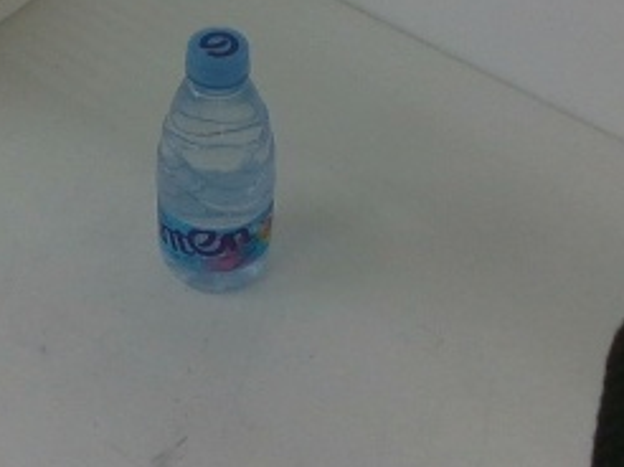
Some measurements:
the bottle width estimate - 58 millimeters
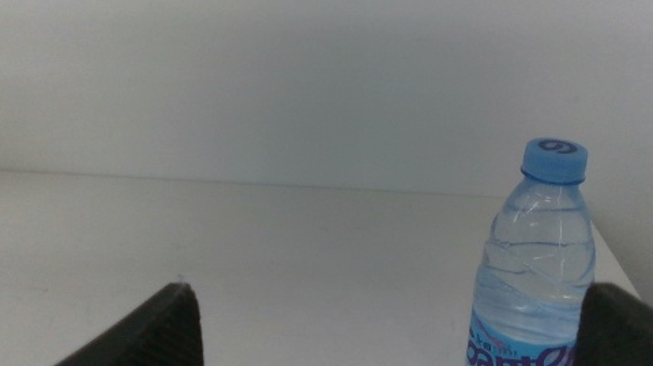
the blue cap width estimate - 30 millimeters
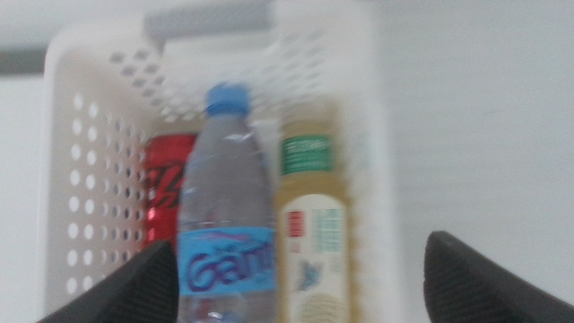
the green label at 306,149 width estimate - 35 millimeters
